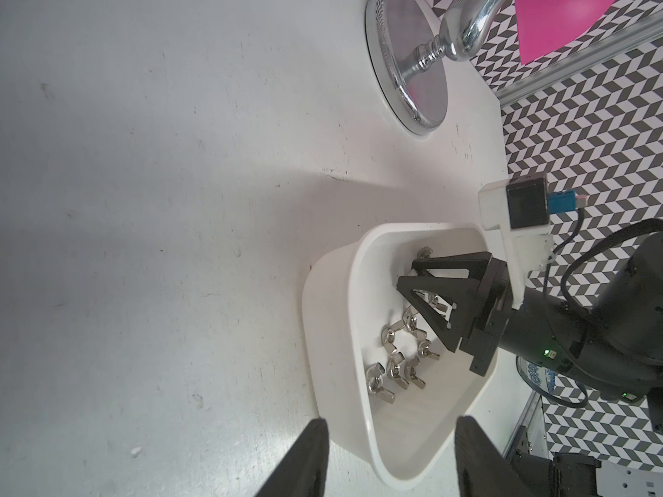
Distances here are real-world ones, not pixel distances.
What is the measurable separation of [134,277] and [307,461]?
12.3 centimetres

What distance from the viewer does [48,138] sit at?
0.139m

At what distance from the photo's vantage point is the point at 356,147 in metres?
0.271

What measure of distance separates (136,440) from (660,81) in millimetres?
917

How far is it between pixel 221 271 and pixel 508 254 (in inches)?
7.85

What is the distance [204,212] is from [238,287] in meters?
0.045

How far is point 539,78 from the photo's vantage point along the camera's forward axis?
612 mm

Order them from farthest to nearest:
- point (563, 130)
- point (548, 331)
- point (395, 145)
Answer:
1. point (563, 130)
2. point (395, 145)
3. point (548, 331)

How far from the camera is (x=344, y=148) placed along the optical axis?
0.853ft

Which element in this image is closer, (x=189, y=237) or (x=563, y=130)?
(x=189, y=237)

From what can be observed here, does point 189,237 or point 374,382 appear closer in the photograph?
point 189,237

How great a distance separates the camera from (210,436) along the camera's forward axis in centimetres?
16.0

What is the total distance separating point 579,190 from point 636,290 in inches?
24.17

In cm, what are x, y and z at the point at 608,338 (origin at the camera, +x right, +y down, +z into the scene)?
(19.3, 5.8, 16.4)

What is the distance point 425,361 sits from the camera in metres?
0.290

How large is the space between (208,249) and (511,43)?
0.674 meters

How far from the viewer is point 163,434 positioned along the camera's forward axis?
0.484 feet

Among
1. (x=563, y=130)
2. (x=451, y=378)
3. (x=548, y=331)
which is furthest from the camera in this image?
(x=563, y=130)

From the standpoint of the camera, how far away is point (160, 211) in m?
0.161

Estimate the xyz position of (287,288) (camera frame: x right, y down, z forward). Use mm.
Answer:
(-28, 27, 202)

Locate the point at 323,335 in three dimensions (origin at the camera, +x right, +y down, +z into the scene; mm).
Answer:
(-3, 52, 176)

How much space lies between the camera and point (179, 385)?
15.5 cm

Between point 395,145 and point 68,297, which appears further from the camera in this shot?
point 395,145
